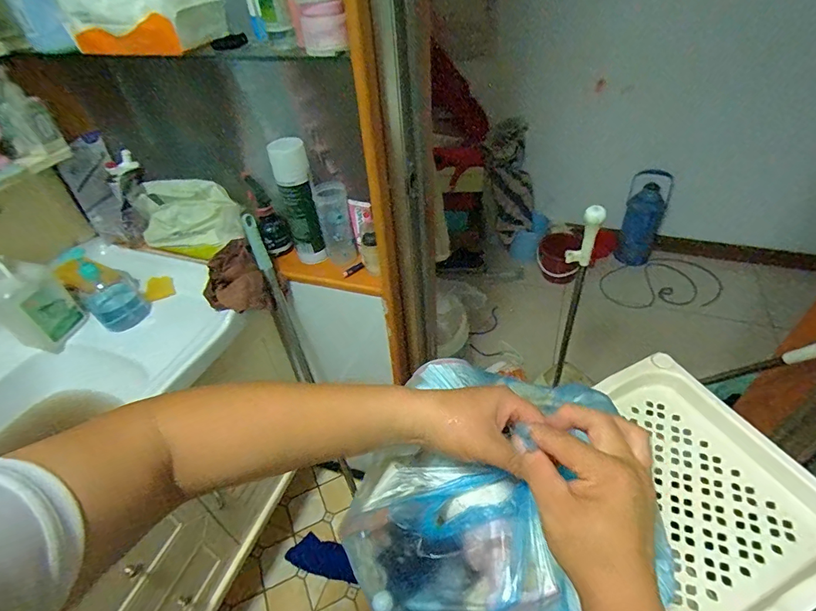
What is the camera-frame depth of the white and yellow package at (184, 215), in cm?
98.1
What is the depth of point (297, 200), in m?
0.818
